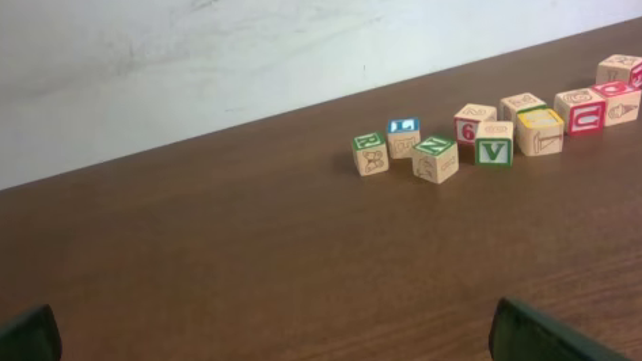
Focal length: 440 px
Query: how far between the surface at <350, 64> and the surface at <141, 225>
Give it in centimeters.
Result: 34.2
Query: I need the actual distance from the surface at <474, 339> to the surface at <113, 335>, not the on-screen one. Give it in centimeters.
Result: 26.0
Query: Work out how far the surface at <40, 48> is from the surface at <414, 56>. Give it in centimeters.
Result: 48.7
Query: The surface at <474, 339> nearer to the lens than the surface at <350, 64>? (Y/N)
Result: Y
